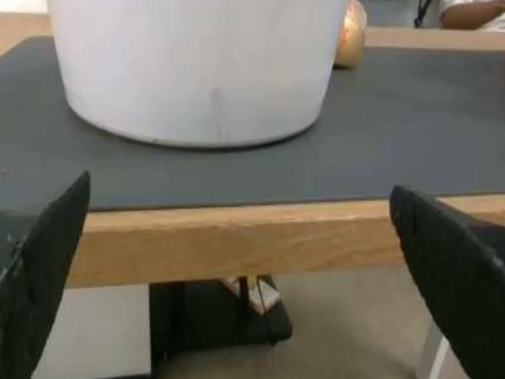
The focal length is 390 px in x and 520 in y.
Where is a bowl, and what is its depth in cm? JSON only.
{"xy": [193, 27], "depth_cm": 20.7}
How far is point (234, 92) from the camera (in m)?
0.23
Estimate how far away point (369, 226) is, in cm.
21.5
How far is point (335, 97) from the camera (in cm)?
36.8
